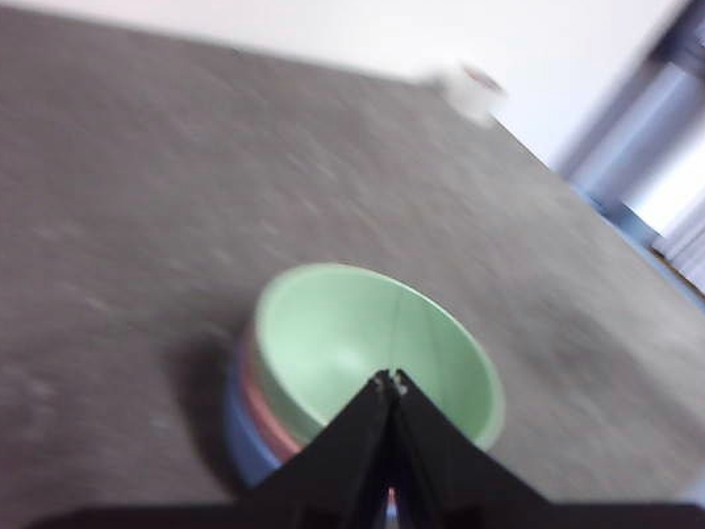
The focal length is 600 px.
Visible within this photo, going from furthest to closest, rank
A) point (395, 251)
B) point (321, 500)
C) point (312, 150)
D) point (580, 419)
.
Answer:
point (312, 150) > point (395, 251) > point (580, 419) > point (321, 500)

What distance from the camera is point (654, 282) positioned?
0.91 metres

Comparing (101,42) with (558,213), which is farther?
(558,213)

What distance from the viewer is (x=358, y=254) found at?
60.1cm

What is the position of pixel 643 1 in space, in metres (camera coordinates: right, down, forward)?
(0.627, -0.566, 1.262)

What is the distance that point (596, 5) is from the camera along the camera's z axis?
1.18m

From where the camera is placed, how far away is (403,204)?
720mm

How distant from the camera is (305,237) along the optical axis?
580 mm

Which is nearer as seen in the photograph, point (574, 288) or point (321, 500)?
point (321, 500)

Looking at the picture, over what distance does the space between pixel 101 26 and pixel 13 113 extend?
0.23 m

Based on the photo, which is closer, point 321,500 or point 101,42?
point 321,500

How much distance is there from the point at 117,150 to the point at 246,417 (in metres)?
0.34

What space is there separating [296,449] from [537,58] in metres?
1.12

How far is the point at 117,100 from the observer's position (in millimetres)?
606

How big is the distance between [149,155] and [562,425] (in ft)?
1.50

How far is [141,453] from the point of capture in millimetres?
354

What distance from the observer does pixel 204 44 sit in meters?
0.79

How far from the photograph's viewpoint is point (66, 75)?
59.7 cm

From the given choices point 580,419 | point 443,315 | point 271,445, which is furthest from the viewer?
point 580,419

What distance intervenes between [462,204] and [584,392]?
0.987 ft

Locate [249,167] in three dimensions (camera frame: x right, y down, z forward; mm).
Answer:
(-106, -100, 626)

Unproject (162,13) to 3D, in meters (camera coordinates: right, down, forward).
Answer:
(-0.229, -0.304, 0.747)

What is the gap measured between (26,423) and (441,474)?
0.32 metres
